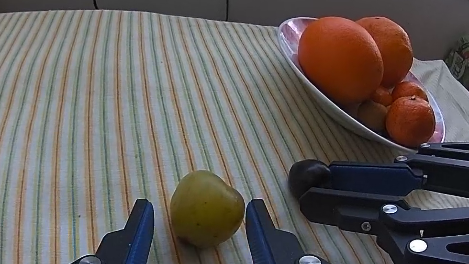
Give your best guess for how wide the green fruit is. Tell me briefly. About 1.3in across.
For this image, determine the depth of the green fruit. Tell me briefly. Looks like 4.6in.
